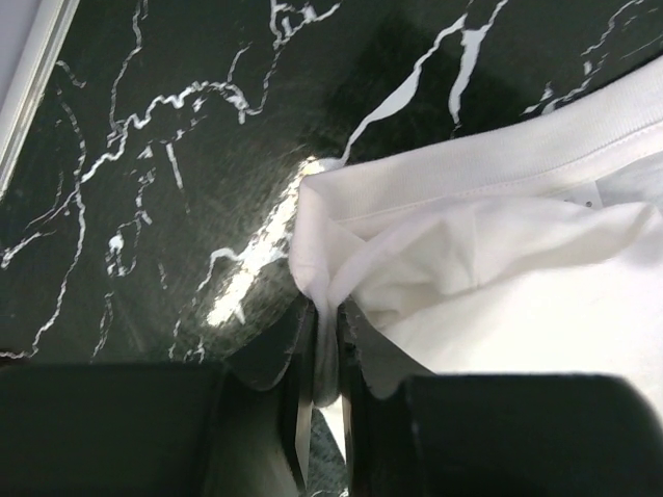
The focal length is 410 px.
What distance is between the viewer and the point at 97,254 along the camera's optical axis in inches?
6.95

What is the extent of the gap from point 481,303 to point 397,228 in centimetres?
3.9

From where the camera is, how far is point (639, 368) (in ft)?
0.462

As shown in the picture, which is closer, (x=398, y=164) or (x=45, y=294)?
(x=398, y=164)

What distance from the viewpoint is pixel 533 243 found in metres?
0.131

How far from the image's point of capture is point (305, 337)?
0.330 feet

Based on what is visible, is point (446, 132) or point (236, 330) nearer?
point (446, 132)

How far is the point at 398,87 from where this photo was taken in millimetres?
141

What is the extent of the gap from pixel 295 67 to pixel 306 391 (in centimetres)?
11.0

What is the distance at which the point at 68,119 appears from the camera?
0.536ft

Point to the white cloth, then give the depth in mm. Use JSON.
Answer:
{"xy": [342, 264], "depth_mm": 142}

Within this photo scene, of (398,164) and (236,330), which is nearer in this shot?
(398,164)

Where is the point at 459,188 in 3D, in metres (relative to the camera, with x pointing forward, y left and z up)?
(0.136, -0.043, 0.020)

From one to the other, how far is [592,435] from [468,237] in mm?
108

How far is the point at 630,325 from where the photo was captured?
0.136 meters

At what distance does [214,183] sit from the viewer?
16.1cm

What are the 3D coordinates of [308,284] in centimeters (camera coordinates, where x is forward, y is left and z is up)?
(13.7, 0.8, -1.2)

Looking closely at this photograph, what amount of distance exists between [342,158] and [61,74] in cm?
11.6
